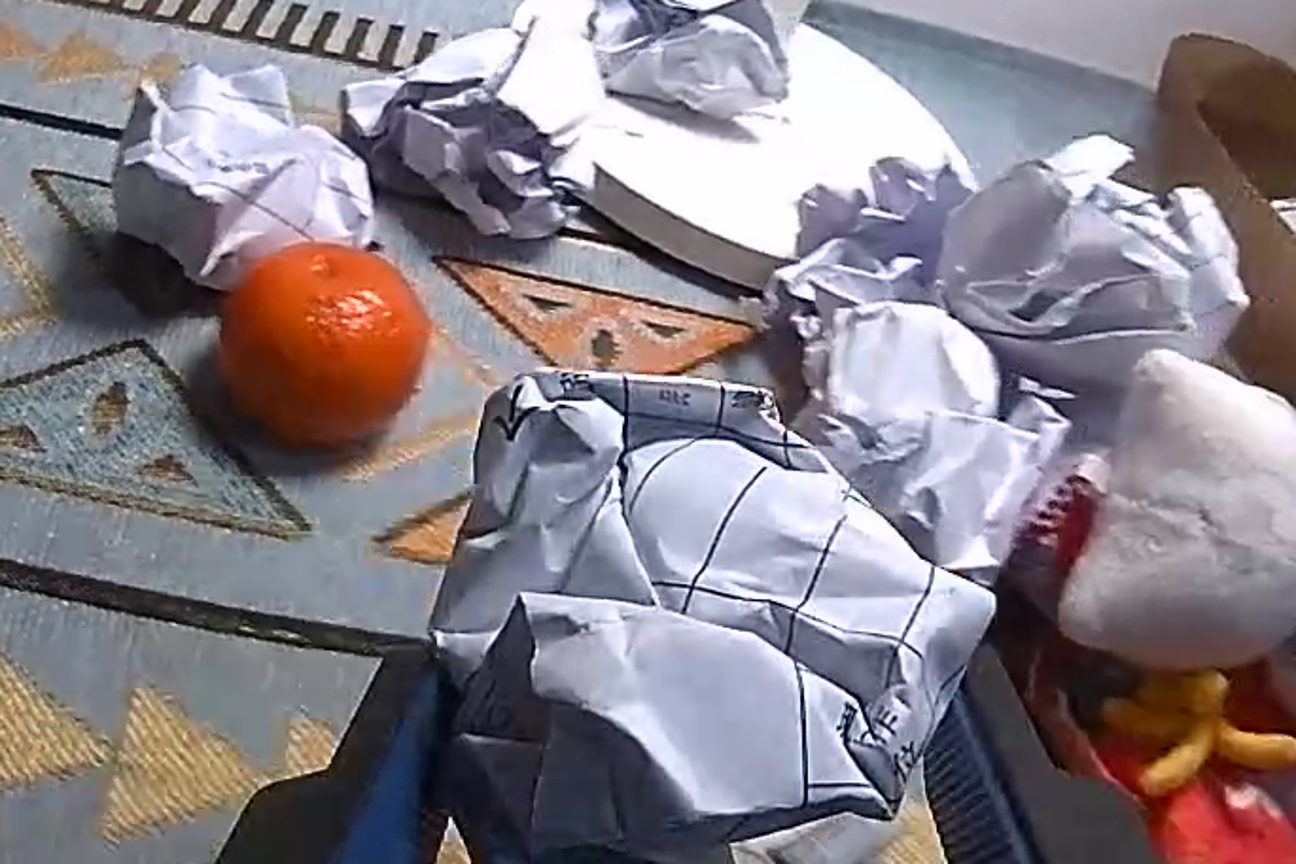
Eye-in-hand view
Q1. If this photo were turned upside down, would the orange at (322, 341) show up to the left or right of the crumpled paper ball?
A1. right

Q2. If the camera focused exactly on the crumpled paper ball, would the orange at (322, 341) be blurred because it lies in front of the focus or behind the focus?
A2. behind the focus

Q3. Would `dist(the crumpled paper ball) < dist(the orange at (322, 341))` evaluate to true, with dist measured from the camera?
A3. yes

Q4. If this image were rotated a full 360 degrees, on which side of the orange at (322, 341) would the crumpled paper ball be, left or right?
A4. right

